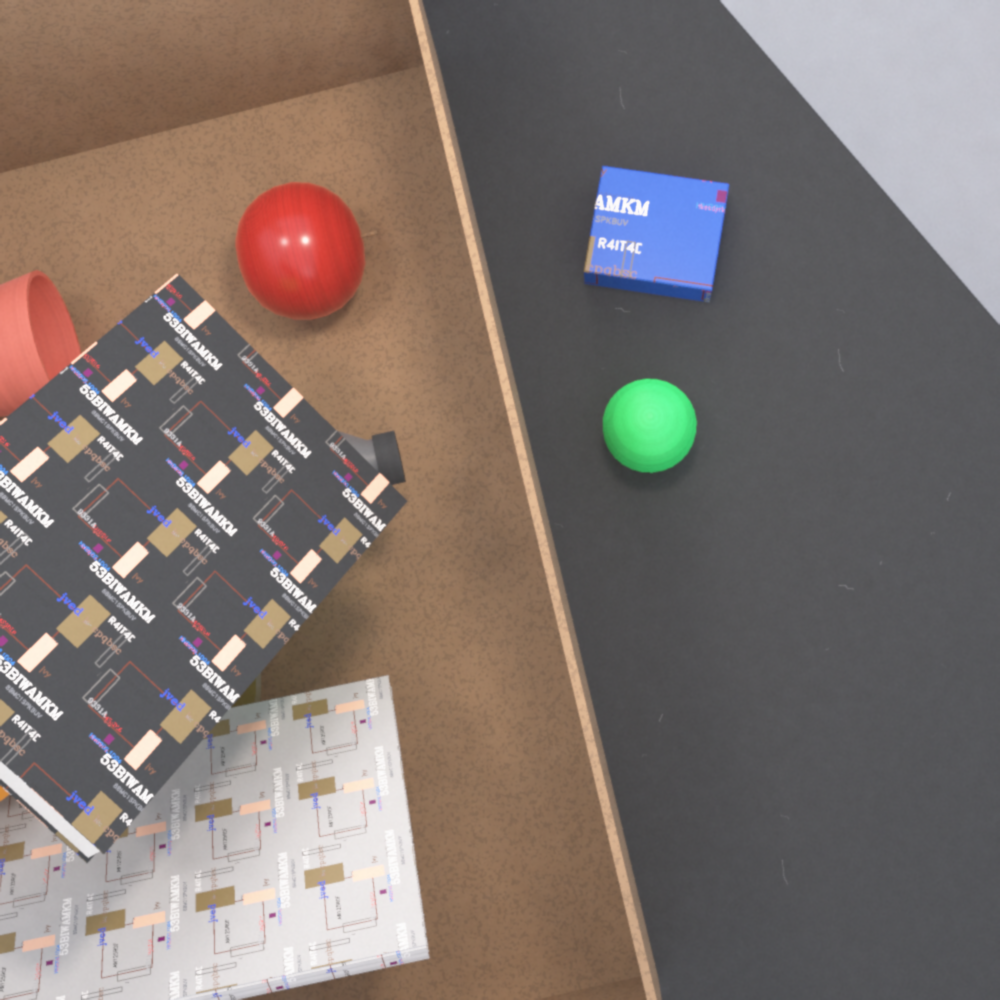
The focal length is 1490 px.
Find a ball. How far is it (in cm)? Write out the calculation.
Location: (649, 425)
Endpoints: (603, 425), (695, 425)
Span in the image = 695 - 603 = 92 px
Actual span: about 5.5 cm
Depth = focal length * actual span / span in the image = 1490 * 5.5 / 92 = 89.1 cm
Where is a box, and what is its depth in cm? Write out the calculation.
Location: (655, 233)
Endpoints: (592, 224), (718, 243)
Span in the image = sqrt((718 - 592)^2 + (243 - 224)^2) = 127 px
Actual span: about 7.9 cm
Depth = focal length * actual span / span in the image = 1490 * 7.9 / 127 = 92.7 cm
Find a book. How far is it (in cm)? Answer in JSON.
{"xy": [158, 555], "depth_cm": 71.1}
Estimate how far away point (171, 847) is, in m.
0.74
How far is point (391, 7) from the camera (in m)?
0.90
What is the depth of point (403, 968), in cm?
89.1
